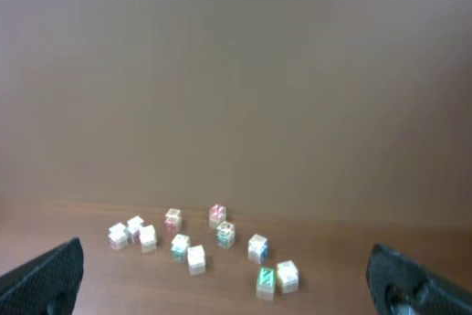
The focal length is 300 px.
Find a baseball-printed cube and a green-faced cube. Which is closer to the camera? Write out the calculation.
Baseball-printed cube: pixel (257, 242), depth ≈ 61.1 cm
Green-faced cube: pixel (266, 278), depth ≈ 52.8 cm
Comparison: 52.8 < 61.1
Closer to the camera: green-faced cube
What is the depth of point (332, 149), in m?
0.636
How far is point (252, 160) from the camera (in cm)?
67.8
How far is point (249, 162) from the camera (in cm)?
68.1
